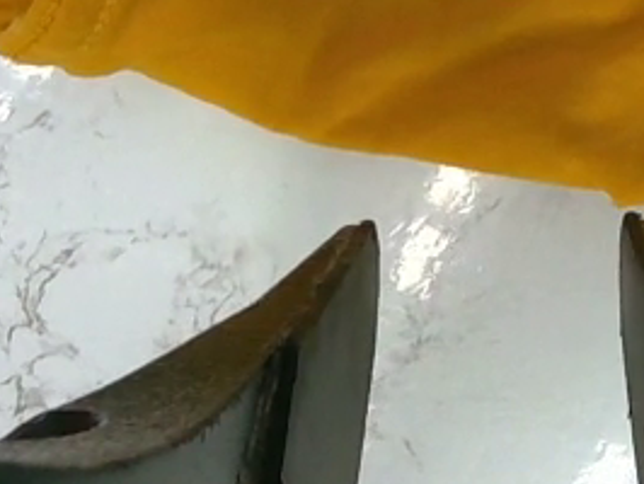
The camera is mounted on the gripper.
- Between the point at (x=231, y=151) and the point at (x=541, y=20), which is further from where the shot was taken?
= point at (x=231, y=151)
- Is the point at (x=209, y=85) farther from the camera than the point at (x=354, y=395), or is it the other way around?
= point at (x=209, y=85)
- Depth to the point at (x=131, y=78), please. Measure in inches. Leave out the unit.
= 7.1
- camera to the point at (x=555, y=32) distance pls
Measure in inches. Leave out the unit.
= 6.3
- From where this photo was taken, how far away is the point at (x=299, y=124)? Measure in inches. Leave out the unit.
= 6.8
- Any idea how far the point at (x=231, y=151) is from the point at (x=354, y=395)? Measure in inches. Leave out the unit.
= 2.9
